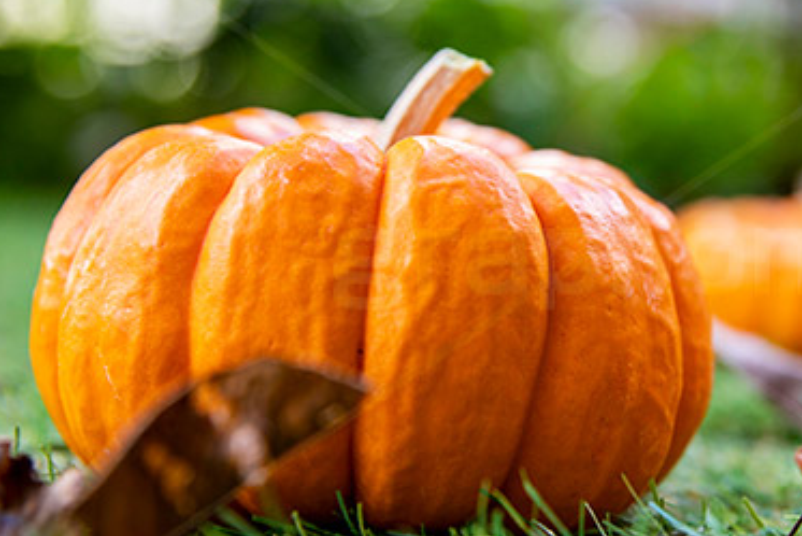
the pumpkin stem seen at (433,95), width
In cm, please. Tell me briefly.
0.8 cm wide.
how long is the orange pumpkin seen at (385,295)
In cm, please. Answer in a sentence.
It comes to about 8.8 cm.
